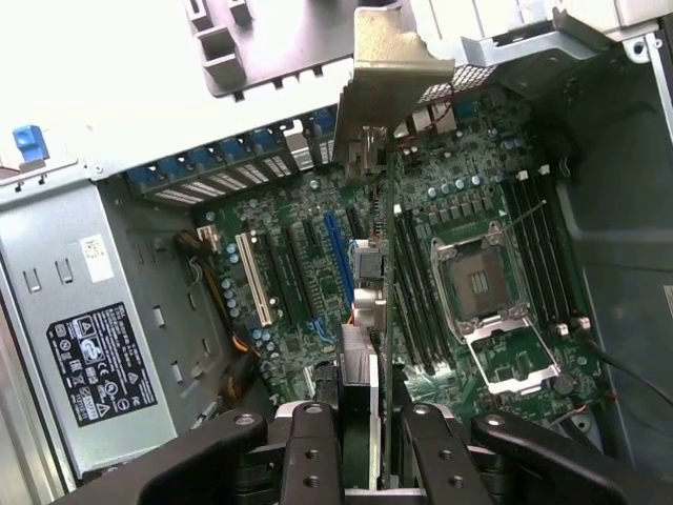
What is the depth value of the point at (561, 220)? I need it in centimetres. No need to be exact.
About 38 cm

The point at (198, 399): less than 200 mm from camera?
Nope

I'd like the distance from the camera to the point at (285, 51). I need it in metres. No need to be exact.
About 0.39 m

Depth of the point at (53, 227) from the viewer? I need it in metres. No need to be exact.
About 0.24 m

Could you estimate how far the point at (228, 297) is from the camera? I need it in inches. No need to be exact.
About 15 in

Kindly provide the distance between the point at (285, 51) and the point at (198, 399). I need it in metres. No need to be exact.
About 0.32 m

